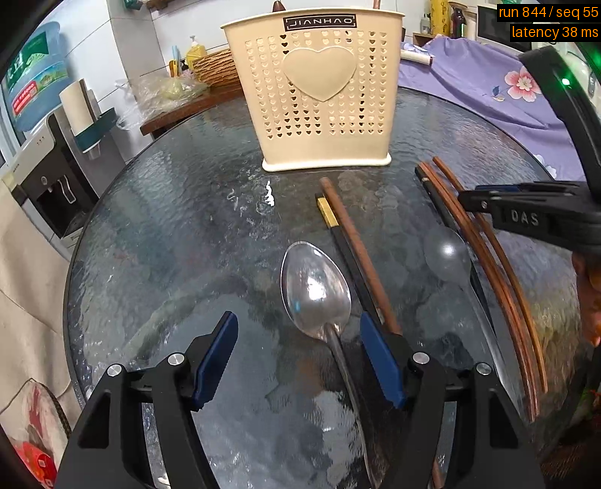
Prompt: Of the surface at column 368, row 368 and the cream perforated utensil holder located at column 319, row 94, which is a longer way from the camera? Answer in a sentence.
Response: The cream perforated utensil holder located at column 319, row 94 lies farther out.

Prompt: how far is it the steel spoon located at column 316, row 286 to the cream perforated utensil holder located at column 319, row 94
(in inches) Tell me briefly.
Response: 5.9 inches

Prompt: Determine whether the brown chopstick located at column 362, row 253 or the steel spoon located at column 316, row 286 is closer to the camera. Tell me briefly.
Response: Looks like the steel spoon.

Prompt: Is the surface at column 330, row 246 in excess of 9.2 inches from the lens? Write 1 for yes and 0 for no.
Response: 0

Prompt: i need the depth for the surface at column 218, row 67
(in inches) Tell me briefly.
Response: About 20.4 inches.

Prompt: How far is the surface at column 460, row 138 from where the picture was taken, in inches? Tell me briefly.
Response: Close to 9.9 inches.

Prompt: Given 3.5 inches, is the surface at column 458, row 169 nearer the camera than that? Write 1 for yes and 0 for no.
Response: 0

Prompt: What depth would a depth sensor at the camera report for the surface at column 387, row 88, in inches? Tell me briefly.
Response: The depth is 5.7 inches.

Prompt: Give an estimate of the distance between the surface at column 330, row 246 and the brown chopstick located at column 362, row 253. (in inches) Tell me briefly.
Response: Roughly 0.9 inches.

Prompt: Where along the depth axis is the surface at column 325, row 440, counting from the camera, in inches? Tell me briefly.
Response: About 3.5 inches from the camera.

